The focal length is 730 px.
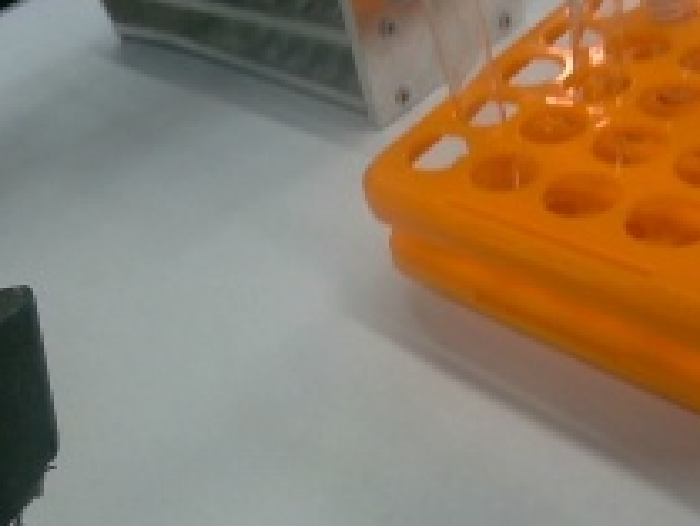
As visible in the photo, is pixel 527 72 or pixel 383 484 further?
pixel 527 72

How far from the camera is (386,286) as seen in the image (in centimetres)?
24.2

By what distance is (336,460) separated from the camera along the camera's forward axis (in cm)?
19.5

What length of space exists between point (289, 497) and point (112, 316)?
0.114m

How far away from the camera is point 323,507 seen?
0.185 metres

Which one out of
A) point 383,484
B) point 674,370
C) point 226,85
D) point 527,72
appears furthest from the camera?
point 226,85

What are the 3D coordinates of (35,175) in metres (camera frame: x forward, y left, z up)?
(0.366, 0.156, 0.043)

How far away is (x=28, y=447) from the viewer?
0.263 feet

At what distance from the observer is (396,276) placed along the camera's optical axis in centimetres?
24.4

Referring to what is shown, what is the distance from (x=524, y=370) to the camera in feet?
0.664

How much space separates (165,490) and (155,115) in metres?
0.235

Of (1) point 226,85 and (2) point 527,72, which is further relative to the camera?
(1) point 226,85

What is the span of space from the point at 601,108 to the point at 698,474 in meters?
0.098

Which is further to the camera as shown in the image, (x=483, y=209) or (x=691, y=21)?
(x=691, y=21)

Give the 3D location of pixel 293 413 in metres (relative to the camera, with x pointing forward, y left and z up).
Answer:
(0.211, 0.017, -0.044)

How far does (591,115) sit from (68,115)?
1.011ft

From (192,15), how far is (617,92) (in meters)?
0.256

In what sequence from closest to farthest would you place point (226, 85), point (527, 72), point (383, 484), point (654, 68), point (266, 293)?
1. point (383, 484)
2. point (654, 68)
3. point (527, 72)
4. point (266, 293)
5. point (226, 85)

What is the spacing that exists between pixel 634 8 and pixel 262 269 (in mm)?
150

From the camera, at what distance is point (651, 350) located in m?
0.165

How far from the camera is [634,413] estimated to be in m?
0.182

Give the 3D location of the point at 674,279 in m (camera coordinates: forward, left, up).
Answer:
(0.150, -0.067, -0.004)

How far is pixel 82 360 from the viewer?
0.253 meters
